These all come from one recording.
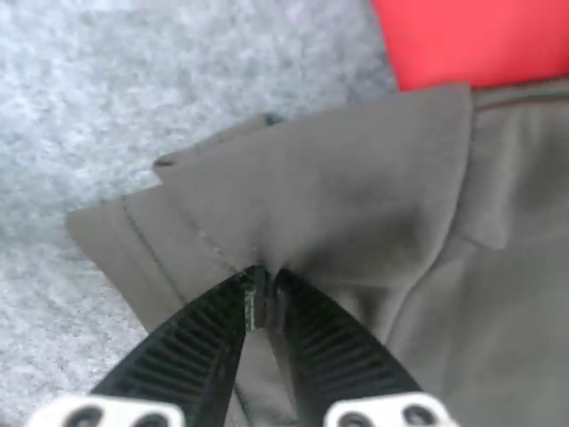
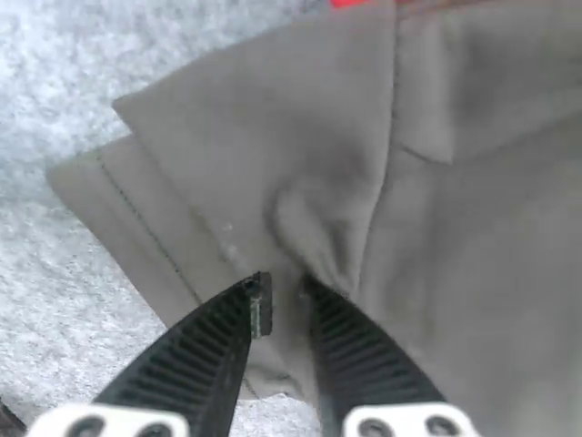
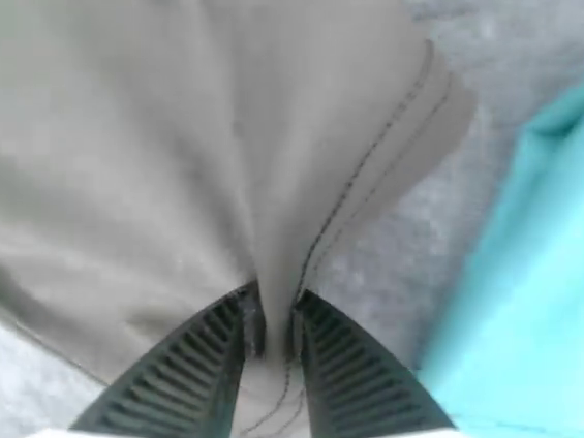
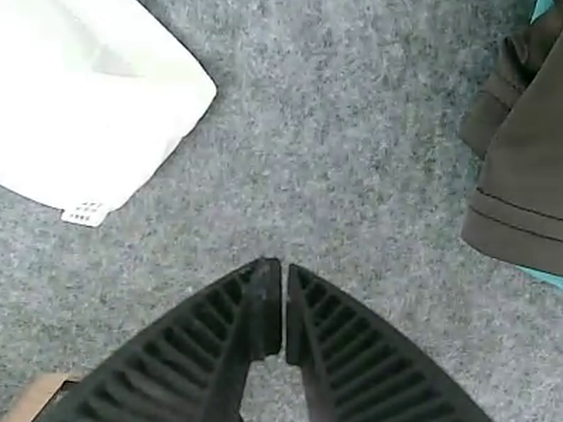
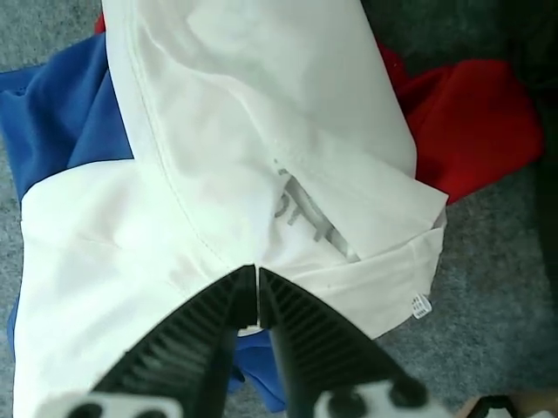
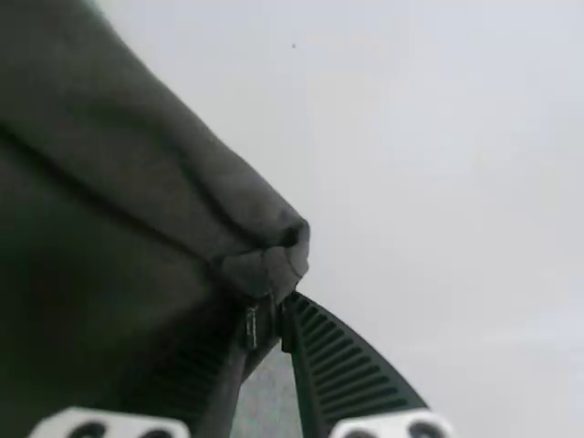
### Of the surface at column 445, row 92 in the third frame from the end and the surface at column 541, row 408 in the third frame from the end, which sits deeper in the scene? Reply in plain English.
Farther: the surface at column 541, row 408 in the third frame from the end

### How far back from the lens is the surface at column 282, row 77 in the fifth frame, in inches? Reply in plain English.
I'd estimate 6.9 inches.

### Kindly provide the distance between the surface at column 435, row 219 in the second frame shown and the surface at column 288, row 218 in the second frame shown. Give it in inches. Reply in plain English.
1.7 inches

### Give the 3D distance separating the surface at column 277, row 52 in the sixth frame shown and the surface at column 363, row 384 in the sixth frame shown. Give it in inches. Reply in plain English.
They're about 12.6 inches apart.

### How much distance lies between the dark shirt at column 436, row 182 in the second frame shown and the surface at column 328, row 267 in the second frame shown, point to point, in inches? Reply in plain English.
Roughly 1.6 inches in a straight line.

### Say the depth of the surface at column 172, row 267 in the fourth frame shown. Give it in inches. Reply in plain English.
Close to 9.9 inches.

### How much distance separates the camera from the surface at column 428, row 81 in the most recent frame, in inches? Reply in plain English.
13.1 inches, roughly.

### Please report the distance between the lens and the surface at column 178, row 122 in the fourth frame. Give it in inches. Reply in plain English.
Around 9.3 inches.

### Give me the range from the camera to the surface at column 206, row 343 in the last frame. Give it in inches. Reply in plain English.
It's roughly 4.0 inches from the lens.

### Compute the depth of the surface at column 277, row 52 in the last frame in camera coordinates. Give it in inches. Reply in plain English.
Looks like 13.9 inches.

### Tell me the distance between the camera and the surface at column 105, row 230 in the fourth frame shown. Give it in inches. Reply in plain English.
Maybe 9.8 inches.

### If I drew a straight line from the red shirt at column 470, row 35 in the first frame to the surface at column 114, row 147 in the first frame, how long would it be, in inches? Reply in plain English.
I'd say 3.4 inches.

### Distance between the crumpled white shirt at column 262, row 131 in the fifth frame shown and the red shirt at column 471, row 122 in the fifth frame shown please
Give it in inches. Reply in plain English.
It comes to 3.8 inches.

